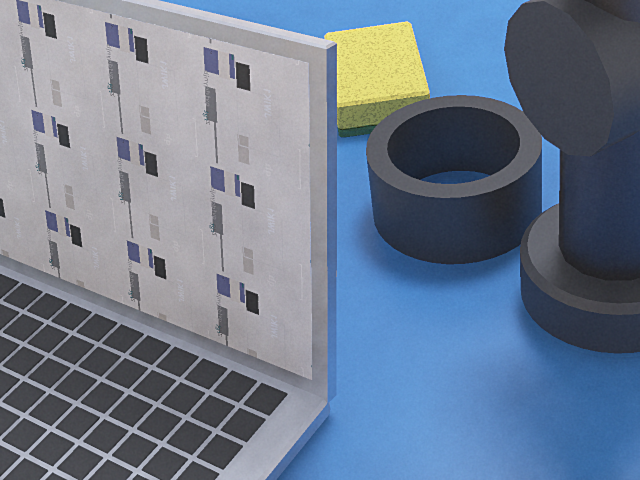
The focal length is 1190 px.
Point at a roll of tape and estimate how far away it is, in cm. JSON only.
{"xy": [461, 208], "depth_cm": 65.1}
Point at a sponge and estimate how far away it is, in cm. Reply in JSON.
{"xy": [376, 75], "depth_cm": 79.0}
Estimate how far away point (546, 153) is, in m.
0.747
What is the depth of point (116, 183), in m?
0.611
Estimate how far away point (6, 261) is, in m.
0.698
